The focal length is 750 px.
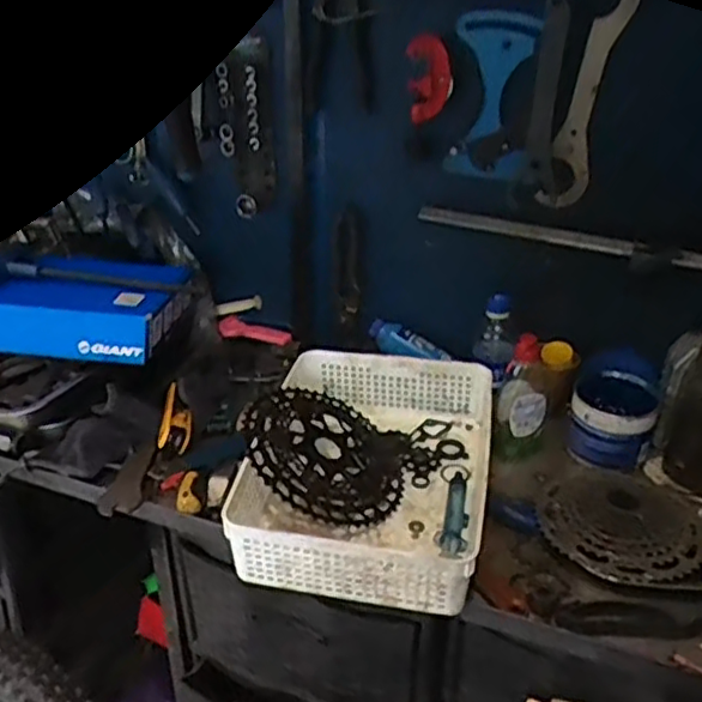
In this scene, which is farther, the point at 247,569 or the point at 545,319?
the point at 545,319

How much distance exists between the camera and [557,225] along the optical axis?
92.9 cm

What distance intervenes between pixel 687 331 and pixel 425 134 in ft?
1.32

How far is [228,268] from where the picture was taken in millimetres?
1161

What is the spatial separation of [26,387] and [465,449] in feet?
1.77

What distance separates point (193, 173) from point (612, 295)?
546 mm

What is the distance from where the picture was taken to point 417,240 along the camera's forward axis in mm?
1031

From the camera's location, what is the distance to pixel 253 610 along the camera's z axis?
0.88 m

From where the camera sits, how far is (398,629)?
810mm

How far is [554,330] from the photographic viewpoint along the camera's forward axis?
1.02m

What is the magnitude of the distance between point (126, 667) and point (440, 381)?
33.21 inches

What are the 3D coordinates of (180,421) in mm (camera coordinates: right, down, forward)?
(-219, 90, 960)

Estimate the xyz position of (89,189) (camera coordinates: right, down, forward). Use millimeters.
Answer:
(-389, -239, 1113)

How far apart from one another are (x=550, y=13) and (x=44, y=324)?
2.273ft

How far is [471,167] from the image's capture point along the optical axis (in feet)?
3.09

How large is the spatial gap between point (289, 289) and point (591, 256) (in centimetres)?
45.2

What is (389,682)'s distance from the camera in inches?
33.02

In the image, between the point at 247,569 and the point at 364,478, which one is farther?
the point at 364,478

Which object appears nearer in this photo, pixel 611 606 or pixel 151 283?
pixel 611 606

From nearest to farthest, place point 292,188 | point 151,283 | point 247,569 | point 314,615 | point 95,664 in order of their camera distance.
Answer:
point 247,569
point 314,615
point 151,283
point 292,188
point 95,664

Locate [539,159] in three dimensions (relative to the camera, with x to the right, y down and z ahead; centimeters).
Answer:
(23.0, -23.3, 91.3)

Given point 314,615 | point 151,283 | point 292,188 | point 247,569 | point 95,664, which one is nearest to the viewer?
point 247,569

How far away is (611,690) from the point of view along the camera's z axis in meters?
0.73
